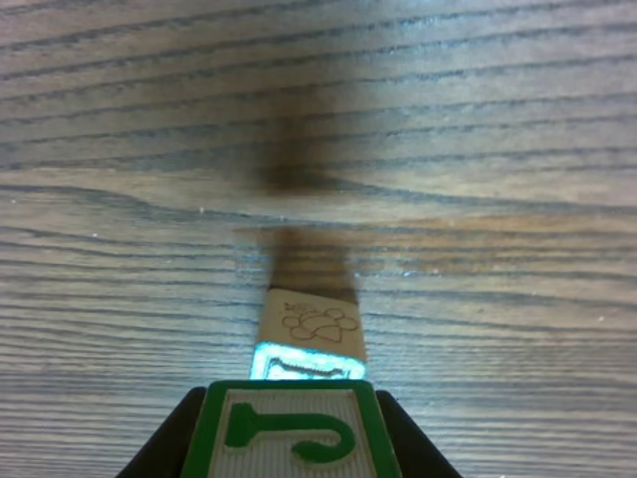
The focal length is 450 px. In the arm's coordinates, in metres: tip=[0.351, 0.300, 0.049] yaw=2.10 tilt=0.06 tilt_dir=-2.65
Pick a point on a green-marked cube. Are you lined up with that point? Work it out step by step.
Green-marked cube: at (290, 434)
Where the gripper would land: (304, 329)
Offset right in the image ≈ -0.002 m
Offset up in the image ≈ 0.013 m, after correcting for the viewing angle (in raw pixels, the point is below the landing spot)
Image right, in the arm's axes = (cos(yaw), sin(yaw)) = (cos(2.10), sin(2.10)) = (-0.505, 0.863)
Image up, in the arm's axes = (-sin(yaw), cos(yaw)) = (-0.863, -0.505)
Move = offset right · image right + offset up · image up = -0.002 · (-0.505, 0.863) + 0.013 · (-0.863, -0.505) = (-0.010, -0.008) m
Target = tip + move = (0.351, 0.300) + (-0.010, -0.008) = (0.341, 0.292) m
Distance to move = √((-0.010)² + (-0.008)²) = 0.013 m
Lined up (within 0.02 m)? 0.013 < 0.02, so yes
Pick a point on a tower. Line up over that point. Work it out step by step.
Tower: at (308, 331)
Where the gripper would land: (304, 329)
Offset right in the image ≈ 0.001 m
Offset up in the image ≈ -0.002 m
Image right, in the arm's axes = (cos(yaw), sin(yaw)) = (cos(2.10), sin(2.10)) = (-0.505, 0.863)
Image up, in the arm's axes = (-sin(yaw), cos(yaw)) = (-0.863, -0.505)
Move = offset right · image right + offset up · image up = 0.001 · (-0.505, 0.863) + (-0.002) · (-0.863, -0.505) = (0.001, 0.002) m
Target = tip + move = (0.351, 0.300) + (0.001, 0.002) = (0.352, 0.302) m
Distance to move = √(0.001² + 0.002²) = 0.002 m
Lined up to begin with (within 0.02 m)? 0.002 < 0.02, so yes
